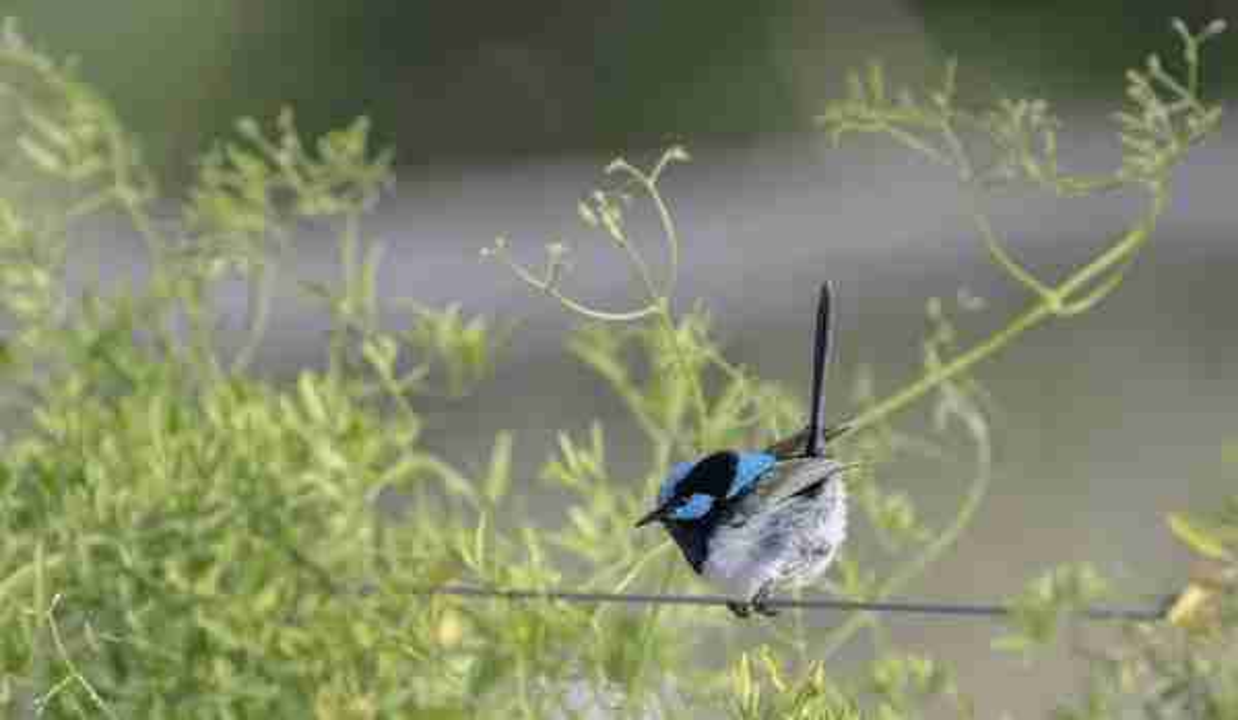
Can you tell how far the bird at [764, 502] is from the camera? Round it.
47 inches
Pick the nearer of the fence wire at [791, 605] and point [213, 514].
the fence wire at [791, 605]
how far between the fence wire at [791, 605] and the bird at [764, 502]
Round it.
8 inches
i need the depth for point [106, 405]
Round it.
51 inches
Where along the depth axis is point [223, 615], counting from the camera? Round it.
46 inches
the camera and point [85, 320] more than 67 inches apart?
no
